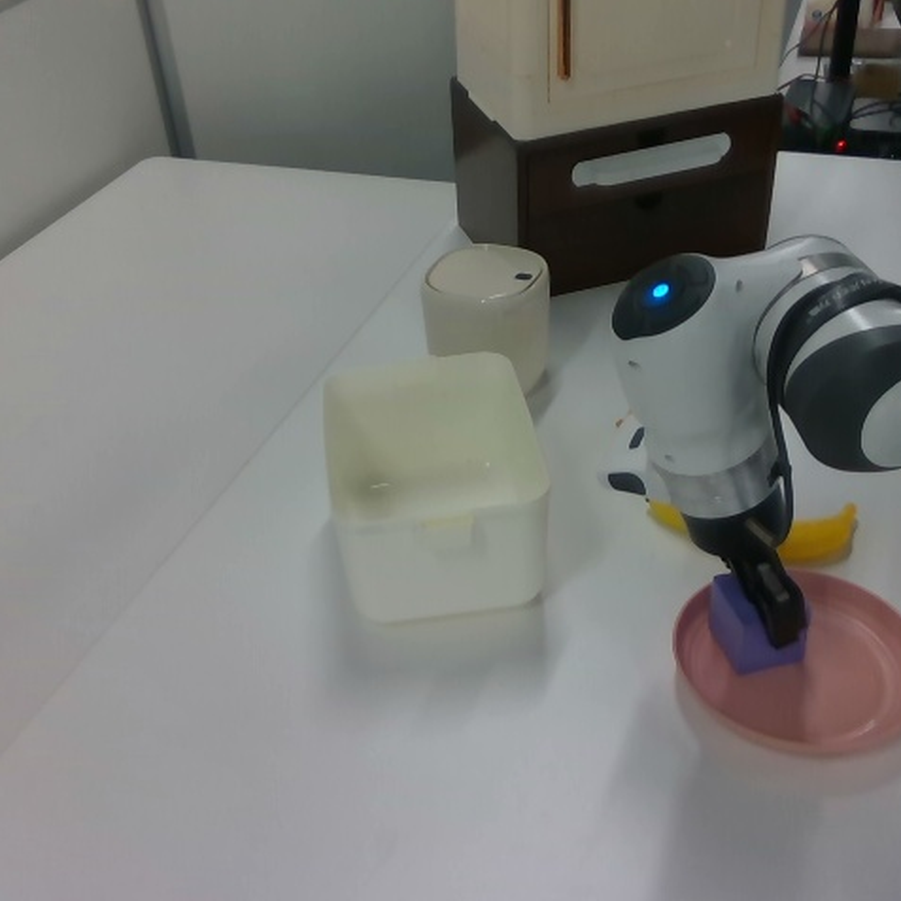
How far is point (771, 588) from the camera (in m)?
0.844
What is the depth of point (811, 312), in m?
0.702
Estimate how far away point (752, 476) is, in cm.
78.1
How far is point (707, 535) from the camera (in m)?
0.835
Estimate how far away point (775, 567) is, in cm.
84.9
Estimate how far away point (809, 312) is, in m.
0.703
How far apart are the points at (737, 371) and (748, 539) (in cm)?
15.7
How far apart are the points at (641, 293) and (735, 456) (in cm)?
12.9
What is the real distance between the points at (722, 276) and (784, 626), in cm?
29.3
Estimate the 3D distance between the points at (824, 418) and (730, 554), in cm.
19.3
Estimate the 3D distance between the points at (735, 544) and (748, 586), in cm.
6.2
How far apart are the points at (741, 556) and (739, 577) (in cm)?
4.0
